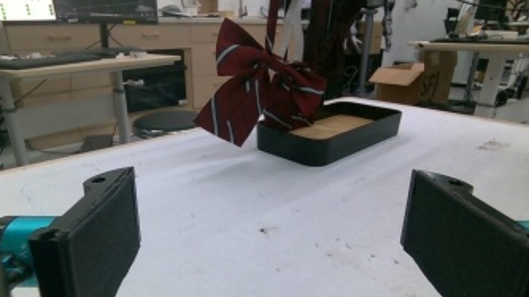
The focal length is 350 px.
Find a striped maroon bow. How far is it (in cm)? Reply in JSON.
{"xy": [281, 96], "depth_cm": 36.3}
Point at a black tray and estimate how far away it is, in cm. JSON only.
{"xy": [312, 151], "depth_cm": 35.6}
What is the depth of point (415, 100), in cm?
219.8
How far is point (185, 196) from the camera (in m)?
0.300
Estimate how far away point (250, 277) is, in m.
0.203
